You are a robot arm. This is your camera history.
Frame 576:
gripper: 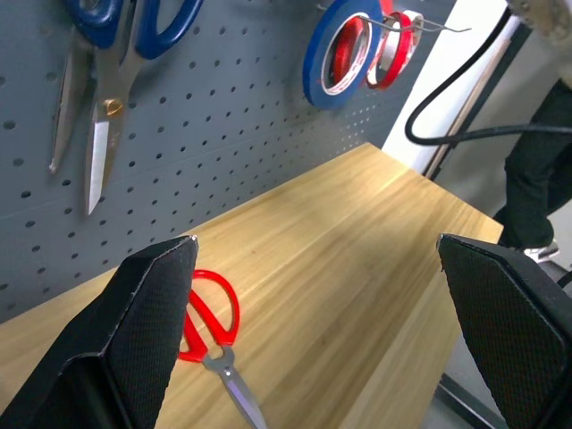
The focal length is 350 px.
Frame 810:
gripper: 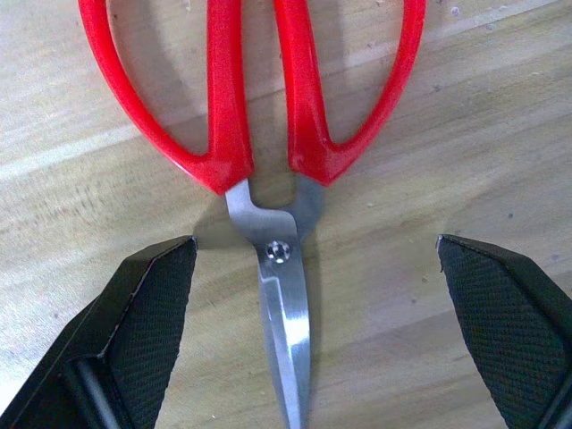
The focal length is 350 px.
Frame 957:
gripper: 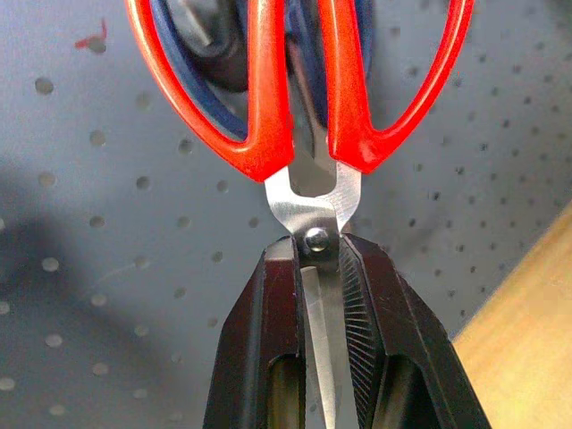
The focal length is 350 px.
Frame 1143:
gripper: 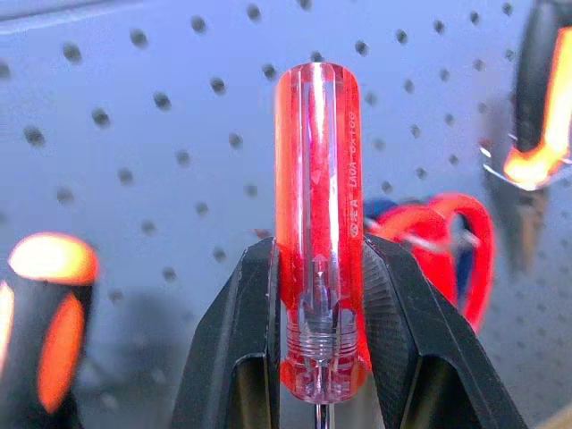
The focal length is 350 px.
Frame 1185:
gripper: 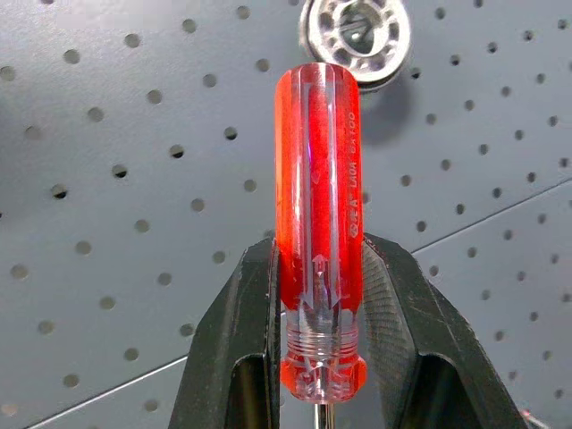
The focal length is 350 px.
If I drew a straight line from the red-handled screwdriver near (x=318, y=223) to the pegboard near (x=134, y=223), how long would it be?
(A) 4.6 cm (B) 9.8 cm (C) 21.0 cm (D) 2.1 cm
B
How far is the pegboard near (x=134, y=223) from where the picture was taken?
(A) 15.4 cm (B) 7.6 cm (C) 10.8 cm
A
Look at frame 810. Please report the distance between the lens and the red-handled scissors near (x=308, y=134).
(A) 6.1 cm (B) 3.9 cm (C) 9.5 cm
C
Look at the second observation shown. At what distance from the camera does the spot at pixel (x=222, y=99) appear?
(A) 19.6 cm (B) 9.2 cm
B
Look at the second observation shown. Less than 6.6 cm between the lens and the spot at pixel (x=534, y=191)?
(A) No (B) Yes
A
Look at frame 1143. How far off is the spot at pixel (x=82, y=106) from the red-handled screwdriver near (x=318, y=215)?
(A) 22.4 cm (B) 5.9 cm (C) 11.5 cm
C
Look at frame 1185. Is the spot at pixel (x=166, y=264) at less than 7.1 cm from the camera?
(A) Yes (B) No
B
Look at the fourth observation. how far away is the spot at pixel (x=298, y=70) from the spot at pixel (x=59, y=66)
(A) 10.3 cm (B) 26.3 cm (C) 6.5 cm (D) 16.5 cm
A
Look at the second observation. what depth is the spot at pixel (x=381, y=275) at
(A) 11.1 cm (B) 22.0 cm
A
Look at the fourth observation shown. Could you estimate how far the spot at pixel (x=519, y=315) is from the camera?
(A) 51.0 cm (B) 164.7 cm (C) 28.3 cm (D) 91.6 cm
C
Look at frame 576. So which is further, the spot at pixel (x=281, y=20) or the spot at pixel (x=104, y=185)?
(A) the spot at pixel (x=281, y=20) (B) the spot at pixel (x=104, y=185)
A
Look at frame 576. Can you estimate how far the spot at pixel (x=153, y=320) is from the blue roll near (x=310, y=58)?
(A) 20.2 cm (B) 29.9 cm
B
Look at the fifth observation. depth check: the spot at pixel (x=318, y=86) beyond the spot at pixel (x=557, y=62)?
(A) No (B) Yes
A
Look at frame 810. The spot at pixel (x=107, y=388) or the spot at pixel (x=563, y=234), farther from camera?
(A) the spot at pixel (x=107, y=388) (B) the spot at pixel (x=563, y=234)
B
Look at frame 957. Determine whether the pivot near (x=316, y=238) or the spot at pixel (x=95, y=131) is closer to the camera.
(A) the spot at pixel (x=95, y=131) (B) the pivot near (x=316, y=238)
B
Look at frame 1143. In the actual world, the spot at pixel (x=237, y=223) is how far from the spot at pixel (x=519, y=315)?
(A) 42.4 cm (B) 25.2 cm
B
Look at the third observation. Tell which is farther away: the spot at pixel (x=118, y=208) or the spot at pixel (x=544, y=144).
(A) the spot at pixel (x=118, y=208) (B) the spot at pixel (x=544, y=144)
B
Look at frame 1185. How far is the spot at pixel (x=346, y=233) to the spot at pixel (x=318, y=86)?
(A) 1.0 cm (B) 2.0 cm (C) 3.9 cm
C
